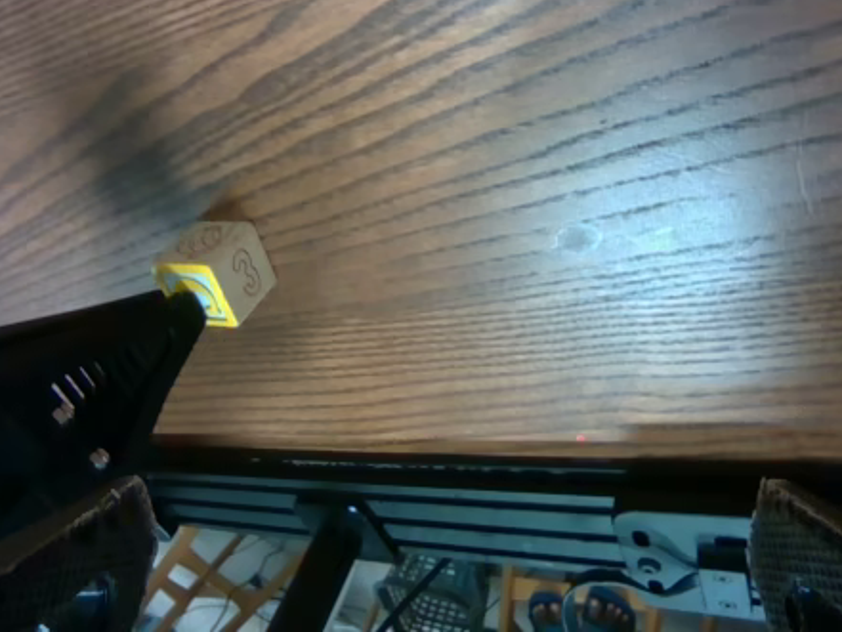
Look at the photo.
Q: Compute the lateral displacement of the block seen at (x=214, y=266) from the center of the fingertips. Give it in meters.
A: left 0.085
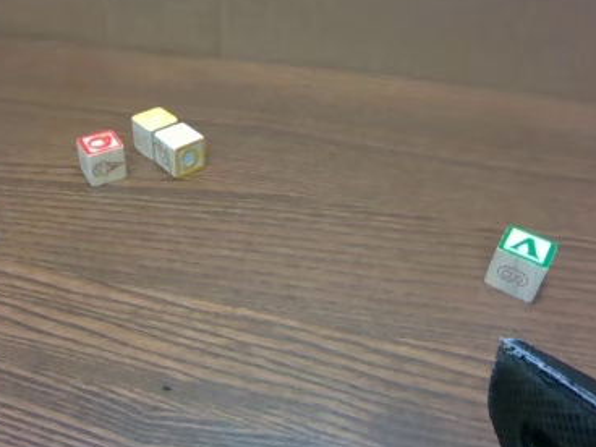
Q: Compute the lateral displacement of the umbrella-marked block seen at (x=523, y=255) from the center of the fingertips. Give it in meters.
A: right 0.169
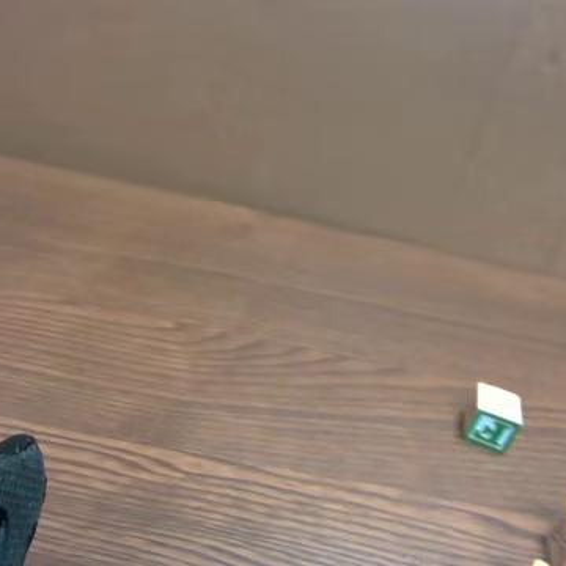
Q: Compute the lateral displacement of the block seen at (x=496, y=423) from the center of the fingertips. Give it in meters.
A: right 0.128
